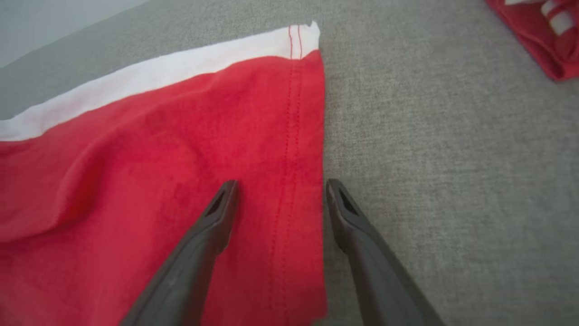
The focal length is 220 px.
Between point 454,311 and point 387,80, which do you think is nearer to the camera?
point 454,311

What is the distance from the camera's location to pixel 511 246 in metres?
0.063

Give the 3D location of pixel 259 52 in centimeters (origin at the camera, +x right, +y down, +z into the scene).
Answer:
(-1.7, -6.3, 12.9)

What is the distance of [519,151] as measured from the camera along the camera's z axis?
0.072 metres

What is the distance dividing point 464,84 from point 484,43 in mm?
25

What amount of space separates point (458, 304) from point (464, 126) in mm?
58

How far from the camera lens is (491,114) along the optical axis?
7.9 centimetres

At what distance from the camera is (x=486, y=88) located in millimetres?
83

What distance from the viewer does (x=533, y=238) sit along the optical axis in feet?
0.205

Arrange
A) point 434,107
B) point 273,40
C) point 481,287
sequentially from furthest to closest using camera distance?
1. point 273,40
2. point 434,107
3. point 481,287

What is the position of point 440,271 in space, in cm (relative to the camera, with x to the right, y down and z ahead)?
(4.5, 3.3, 6.5)

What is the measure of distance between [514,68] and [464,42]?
2.2 cm

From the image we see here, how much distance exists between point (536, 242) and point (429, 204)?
0.031m

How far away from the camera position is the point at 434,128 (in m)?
0.080

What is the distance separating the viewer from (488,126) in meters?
0.077

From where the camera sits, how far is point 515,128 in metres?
0.075

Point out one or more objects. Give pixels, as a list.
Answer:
- red garment (158, 159)

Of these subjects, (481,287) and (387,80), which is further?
(387,80)
